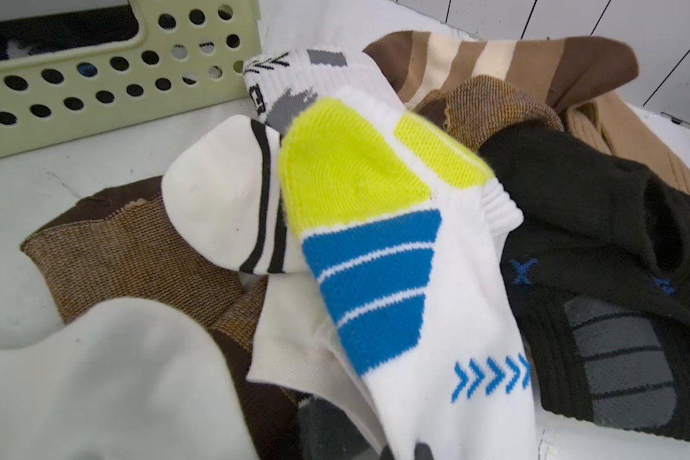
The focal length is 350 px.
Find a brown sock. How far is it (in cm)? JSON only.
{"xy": [485, 106], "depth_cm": 16.7}
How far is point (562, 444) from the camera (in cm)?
15.7
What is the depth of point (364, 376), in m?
0.09
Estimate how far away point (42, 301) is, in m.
0.15
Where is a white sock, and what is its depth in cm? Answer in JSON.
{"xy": [381, 181], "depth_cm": 11.1}
